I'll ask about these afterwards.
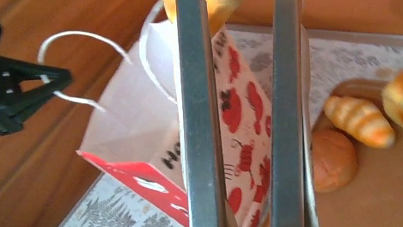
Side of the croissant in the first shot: right.
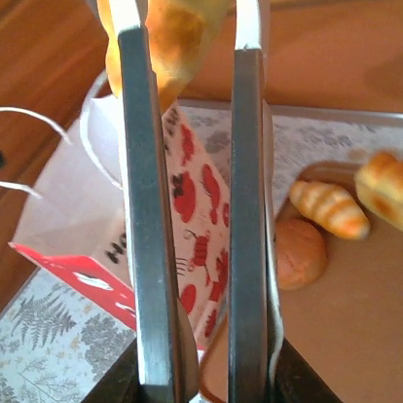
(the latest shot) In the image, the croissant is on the right.
